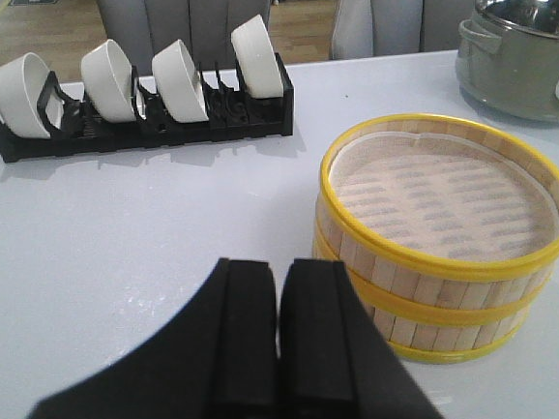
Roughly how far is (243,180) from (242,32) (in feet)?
0.681

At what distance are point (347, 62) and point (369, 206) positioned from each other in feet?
1.730

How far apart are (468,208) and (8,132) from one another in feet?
1.891

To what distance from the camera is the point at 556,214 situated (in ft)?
1.384

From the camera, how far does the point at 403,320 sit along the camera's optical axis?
1.340ft

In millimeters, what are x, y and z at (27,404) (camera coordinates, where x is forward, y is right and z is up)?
(404, -209, -162)

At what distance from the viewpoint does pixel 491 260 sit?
402mm

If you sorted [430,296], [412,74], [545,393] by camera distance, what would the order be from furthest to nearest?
[412,74], [545,393], [430,296]

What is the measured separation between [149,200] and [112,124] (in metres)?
0.152

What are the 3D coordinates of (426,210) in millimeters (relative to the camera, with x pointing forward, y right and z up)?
(448, 138, -1)

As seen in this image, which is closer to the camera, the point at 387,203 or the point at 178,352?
the point at 178,352

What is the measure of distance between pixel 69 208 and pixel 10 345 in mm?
188

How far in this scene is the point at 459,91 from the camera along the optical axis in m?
0.812

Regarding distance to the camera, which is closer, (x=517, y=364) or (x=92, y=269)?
(x=517, y=364)

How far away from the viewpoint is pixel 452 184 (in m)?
0.477

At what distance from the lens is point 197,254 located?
52.9 centimetres

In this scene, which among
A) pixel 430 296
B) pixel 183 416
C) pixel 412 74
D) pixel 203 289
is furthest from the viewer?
pixel 412 74

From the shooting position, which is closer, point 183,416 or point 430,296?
point 183,416

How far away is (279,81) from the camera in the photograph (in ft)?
2.148

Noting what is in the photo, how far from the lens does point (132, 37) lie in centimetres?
137.6

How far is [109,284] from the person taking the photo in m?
0.497

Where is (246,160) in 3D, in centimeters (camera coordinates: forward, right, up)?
(66.2, -4.7, 6.9)

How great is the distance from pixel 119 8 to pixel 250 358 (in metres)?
1.432
